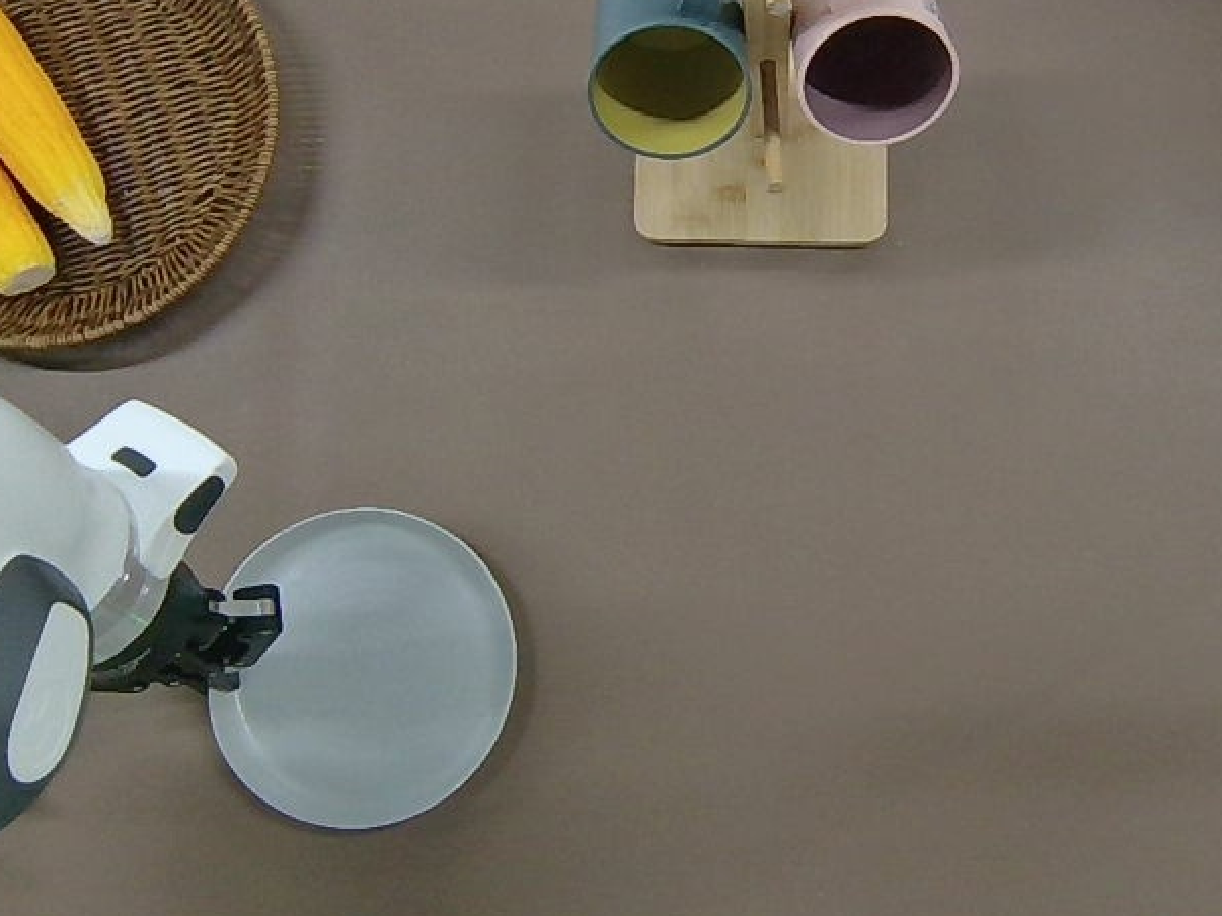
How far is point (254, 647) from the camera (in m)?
0.776
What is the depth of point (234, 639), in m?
0.793
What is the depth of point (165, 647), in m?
0.697
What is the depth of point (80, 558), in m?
0.599
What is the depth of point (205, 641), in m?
0.752
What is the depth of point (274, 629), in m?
0.760
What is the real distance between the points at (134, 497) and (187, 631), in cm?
9.0
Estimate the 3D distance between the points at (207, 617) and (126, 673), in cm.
4.9
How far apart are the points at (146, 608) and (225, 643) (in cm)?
14.5
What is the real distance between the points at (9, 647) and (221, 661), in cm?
26.8
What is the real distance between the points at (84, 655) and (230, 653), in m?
0.226
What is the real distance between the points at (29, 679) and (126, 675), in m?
0.171
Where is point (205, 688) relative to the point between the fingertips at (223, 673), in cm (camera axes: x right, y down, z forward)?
-0.3, 0.4, -1.9
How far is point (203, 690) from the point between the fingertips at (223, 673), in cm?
2.0
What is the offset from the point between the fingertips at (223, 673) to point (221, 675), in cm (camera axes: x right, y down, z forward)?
1.1, -0.5, -2.9
